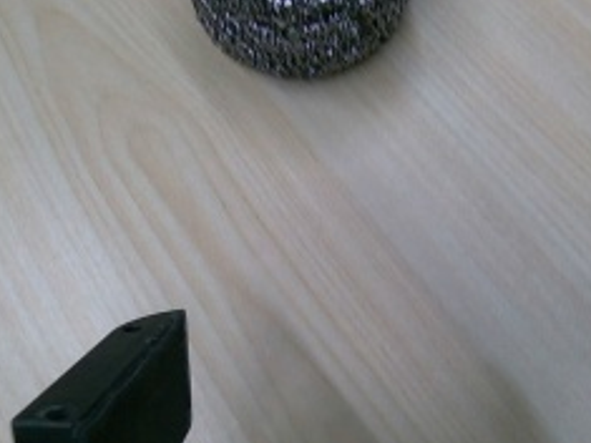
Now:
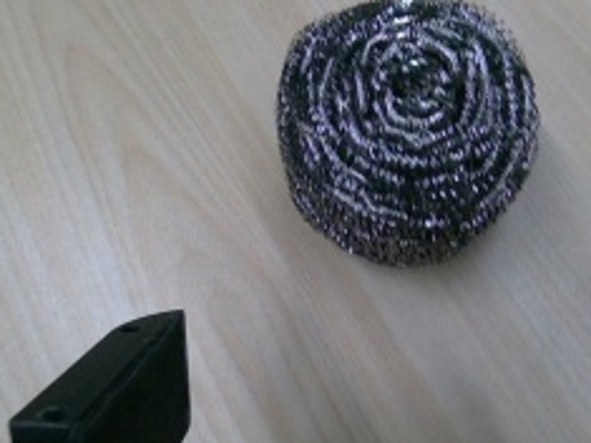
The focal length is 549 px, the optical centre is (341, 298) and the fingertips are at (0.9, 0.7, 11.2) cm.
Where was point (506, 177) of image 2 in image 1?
out of view
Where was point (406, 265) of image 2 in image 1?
[318, 79]
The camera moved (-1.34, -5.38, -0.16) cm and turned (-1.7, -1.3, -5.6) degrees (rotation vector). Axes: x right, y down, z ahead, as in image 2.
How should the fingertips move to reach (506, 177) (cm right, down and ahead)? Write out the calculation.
In image 1: out of view, so can't triangulate
Depth by eye: about 11.8 cm
Right of the camera = (x - centre x) * depth / focal length = (506 - 341) * 11.8 / 549 = 3.5 cm
Down from the camera = (y - centre y) * depth / focal length = (177 - 298) * 11.8 / 549 = -2.6 cm
Offset = (right, down, depth) - fingertips = (3.5, -2.6, 11.8) - (0.9, 0.7, 11.2) = (2.6, -3.3, 0.6) cm
Between the fingers? no
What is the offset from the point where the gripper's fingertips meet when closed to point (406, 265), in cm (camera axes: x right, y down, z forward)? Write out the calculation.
In image 1: (318, 79)
Lens distortion: small
With the camera's turn undone = (318, 79) rotated by (1.7, 1.3, 5.6) degrees = (353, 59)
Shift in y = 59 - 265 = -206 px
Pixels from centre = 59 - 298 = -239 px
Depth = (focal length * move down - pixels from centre * move ahead) / shift = (549 * (-5.38) - (-239) * (-0.16)) / (-206) = (-2953.62 - 38.24) / (-206) = -2991.86 / (-206) = 14.5 cm
Right of the camera = (x - centre x) * depth / focal length = (406 - 341) * 14.5 / 549 = 1.7 cm
Down from the camera = (y - centre y) * depth / focal length = (265 - 298) * 14.5 / 549 = -0.9 cm
Offset = (right, down, depth) - fingertips = (1.7, -0.9, 14.5) - (0.9, 0.7, 11.2) = (0.8, -1.6, 3.3) cm
Between the fingers? no
